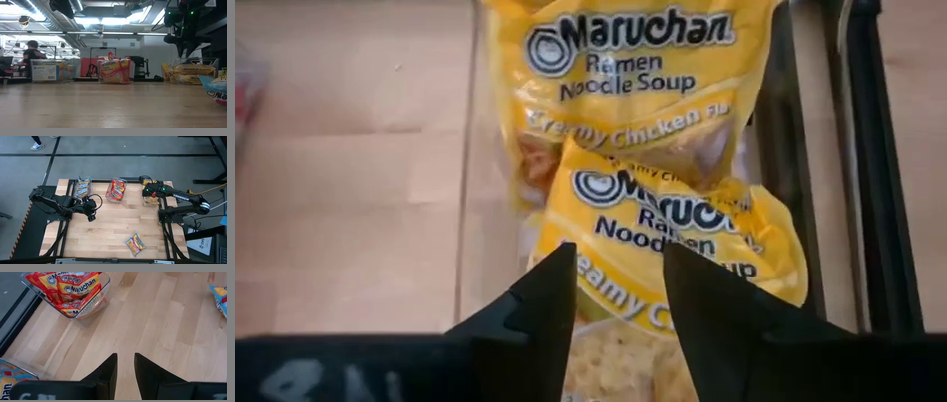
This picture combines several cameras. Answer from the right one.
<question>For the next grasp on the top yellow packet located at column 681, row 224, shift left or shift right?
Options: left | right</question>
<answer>right</answer>
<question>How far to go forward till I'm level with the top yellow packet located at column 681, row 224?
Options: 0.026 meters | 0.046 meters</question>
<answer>0.046 meters</answer>
